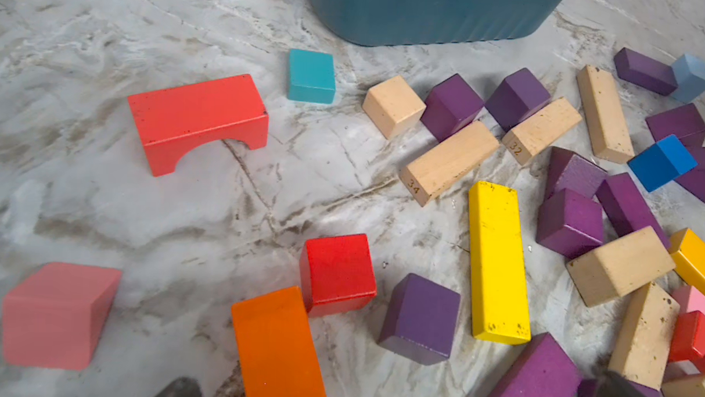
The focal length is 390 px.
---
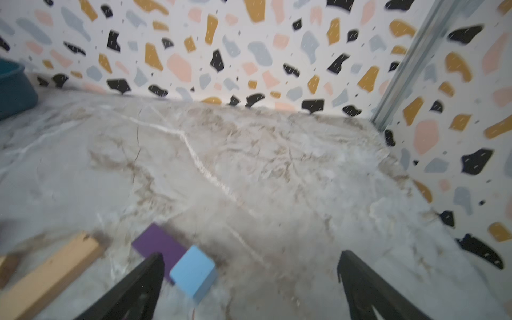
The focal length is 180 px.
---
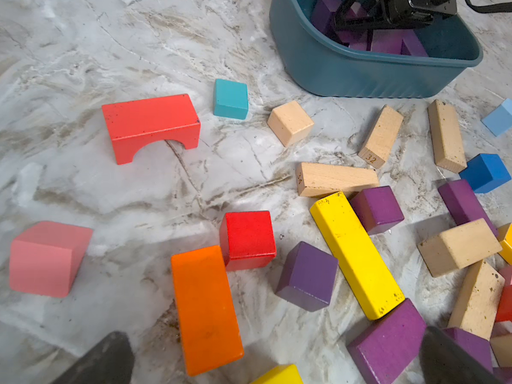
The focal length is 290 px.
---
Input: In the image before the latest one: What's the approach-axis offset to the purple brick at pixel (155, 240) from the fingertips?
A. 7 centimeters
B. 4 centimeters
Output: A.
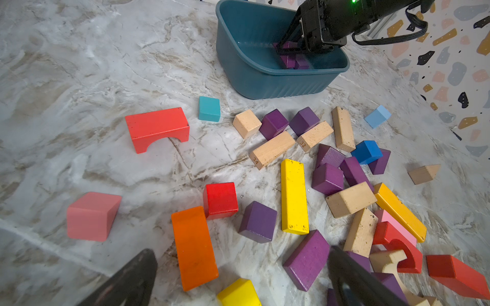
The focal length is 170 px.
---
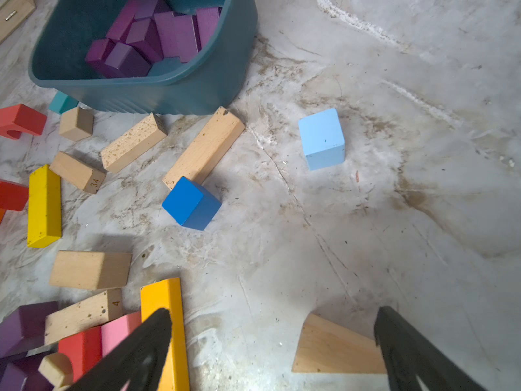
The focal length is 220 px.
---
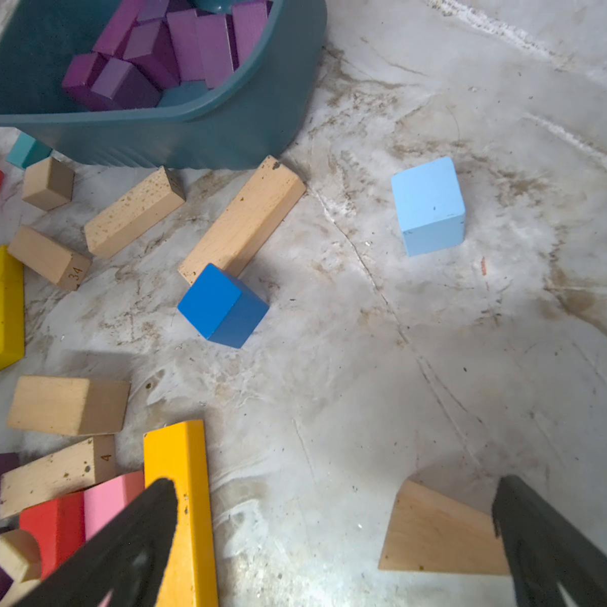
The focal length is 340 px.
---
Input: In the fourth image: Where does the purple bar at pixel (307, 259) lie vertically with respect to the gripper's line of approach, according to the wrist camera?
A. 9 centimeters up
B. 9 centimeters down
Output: B.
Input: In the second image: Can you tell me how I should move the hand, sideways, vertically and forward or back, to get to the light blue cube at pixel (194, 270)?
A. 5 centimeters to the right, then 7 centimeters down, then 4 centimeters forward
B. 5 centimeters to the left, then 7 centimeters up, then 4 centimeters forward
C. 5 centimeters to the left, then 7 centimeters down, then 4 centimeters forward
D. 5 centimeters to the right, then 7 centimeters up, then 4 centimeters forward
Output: C.
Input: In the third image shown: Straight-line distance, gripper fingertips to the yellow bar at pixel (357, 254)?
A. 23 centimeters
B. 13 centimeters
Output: B.
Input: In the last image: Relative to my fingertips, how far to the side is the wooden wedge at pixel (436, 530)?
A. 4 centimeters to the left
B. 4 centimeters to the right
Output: B.
